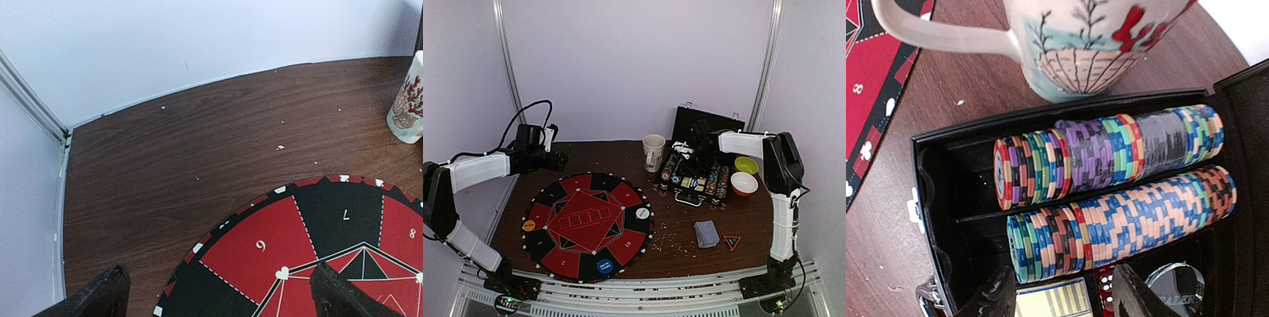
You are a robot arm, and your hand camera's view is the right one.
1. You're looking through the wrist camera. How would you move to aim straight at the black case at (939, 199), in inches?
The offset is 2.8 in to the left and 0.8 in up.
2. Along the direction of approach, how far does the black case at (939, 199) lie ahead of the tips, in inches?
I'd say 1.2 in.
